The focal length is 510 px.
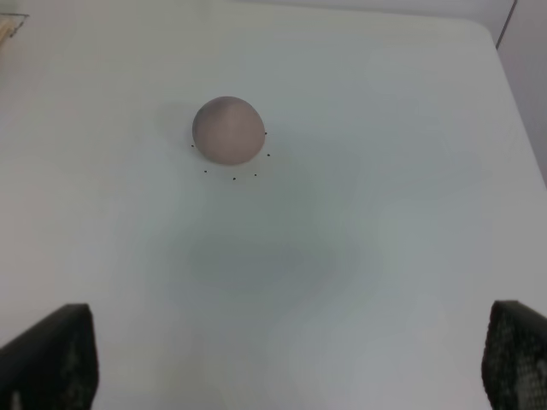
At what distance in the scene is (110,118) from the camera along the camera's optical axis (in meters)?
0.510

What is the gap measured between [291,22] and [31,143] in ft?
1.088

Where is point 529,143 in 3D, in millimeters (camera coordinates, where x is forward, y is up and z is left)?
(503, 63, -250)

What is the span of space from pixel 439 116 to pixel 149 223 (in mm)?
305

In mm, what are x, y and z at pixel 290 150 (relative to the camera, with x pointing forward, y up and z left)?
(486, 55, -18)

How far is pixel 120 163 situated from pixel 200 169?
0.073 metres

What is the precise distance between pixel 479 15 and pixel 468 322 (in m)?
0.440

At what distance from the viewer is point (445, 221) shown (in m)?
0.435

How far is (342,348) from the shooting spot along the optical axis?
0.360 meters

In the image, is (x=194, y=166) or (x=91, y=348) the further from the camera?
(x=194, y=166)

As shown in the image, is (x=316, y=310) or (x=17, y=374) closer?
(x=17, y=374)

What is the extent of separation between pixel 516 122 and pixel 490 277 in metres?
0.197

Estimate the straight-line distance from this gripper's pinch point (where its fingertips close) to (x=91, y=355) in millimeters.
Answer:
45

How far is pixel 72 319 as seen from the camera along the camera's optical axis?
0.106 meters

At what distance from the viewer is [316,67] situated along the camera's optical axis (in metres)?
0.573

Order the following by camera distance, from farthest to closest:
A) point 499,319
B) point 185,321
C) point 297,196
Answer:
point 297,196
point 185,321
point 499,319

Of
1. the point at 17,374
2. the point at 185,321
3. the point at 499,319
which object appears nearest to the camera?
the point at 17,374

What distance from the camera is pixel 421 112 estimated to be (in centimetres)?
52.6

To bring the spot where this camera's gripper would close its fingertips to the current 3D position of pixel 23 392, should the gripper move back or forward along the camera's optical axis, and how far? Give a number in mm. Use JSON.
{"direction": "back", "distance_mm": 33}

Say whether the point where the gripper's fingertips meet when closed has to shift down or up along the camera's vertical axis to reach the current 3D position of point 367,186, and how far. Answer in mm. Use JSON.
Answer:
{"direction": "up", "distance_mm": 50}

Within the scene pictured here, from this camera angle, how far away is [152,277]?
394 mm

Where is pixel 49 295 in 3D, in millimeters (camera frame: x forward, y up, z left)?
(382, -64, 163)

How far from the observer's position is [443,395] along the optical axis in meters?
0.341

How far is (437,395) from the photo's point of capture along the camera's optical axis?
1.119 feet

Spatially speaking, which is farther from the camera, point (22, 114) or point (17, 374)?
point (22, 114)

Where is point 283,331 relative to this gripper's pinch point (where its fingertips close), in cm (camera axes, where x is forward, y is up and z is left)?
(24.8, -5.7, -0.4)

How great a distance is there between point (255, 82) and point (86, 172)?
0.202 metres
